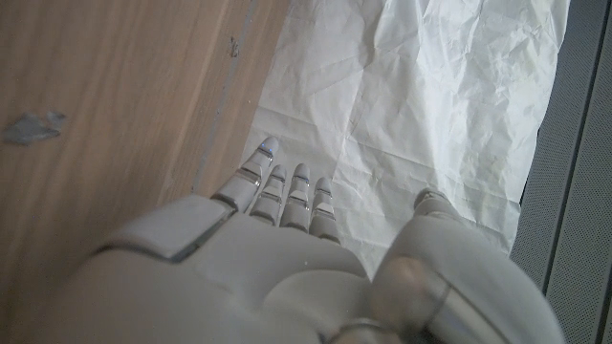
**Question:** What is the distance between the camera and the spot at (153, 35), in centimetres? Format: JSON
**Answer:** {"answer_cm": 14.4}

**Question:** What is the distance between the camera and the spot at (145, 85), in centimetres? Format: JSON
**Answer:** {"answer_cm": 15.1}

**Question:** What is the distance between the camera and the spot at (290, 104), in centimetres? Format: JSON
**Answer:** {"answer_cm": 57.7}

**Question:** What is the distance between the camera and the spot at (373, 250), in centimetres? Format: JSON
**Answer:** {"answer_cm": 63.1}

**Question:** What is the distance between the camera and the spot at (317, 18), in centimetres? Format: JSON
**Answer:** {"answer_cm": 57.7}

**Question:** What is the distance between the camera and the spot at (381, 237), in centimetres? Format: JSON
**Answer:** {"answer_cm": 63.2}

